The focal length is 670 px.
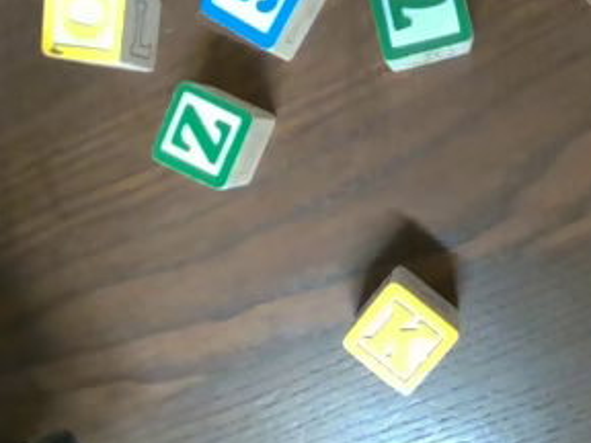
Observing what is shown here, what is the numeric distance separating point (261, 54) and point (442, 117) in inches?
2.91

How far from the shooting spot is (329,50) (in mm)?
254

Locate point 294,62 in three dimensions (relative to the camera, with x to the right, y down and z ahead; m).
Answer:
(0.000, -0.061, 0.258)

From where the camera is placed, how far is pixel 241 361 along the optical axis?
0.276 metres

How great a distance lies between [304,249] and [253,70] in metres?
0.072

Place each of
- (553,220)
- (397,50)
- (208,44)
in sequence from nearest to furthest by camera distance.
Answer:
(397,50), (553,220), (208,44)

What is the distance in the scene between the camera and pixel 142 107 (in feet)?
0.897

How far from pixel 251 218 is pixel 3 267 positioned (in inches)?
4.42

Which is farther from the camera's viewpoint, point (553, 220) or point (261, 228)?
point (261, 228)

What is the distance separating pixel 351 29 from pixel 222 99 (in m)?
0.058

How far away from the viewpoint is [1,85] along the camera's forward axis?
0.938 ft

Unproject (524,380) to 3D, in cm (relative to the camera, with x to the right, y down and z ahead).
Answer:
(8.9, 6.2, 25.1)

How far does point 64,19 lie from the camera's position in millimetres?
242

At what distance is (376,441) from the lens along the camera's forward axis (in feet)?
0.876

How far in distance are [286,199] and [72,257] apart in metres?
0.095

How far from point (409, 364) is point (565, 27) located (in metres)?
0.134

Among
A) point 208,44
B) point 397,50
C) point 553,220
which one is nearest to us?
point 397,50

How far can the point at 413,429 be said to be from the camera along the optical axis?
0.863 ft

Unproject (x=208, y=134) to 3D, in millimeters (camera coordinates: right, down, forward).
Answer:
(-30, -30, 236)

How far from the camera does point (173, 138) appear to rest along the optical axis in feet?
0.786

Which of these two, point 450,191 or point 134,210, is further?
point 134,210

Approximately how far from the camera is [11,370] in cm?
30.0
